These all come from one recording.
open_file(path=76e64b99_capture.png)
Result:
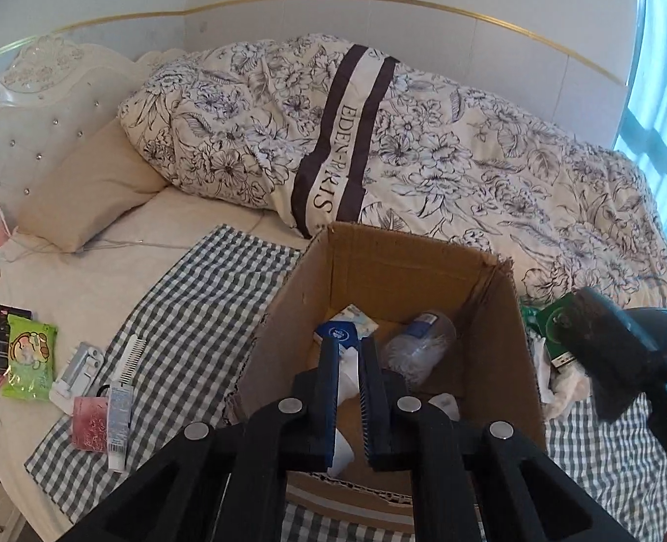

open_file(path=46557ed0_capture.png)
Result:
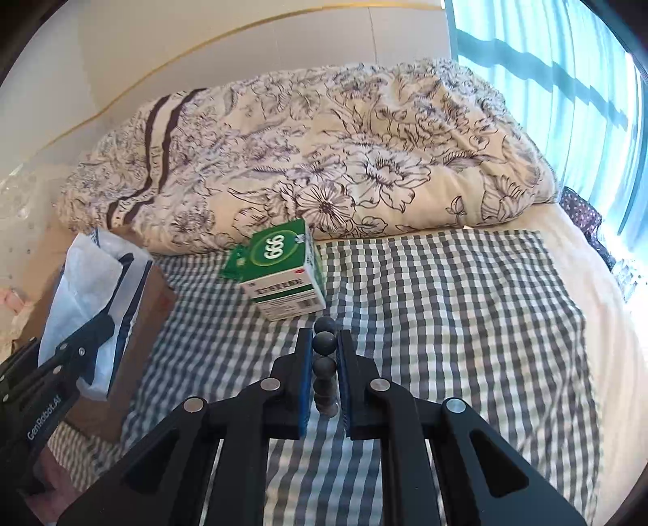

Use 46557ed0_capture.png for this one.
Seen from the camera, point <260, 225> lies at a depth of thirty-nine centimetres.
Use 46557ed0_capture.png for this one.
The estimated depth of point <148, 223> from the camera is forty-four centimetres.
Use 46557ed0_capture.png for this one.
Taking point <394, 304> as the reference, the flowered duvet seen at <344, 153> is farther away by eleven centimetres.
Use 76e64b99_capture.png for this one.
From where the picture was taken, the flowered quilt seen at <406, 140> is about sixty-four centimetres away.
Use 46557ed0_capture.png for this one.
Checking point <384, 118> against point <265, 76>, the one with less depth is point <384, 118>.
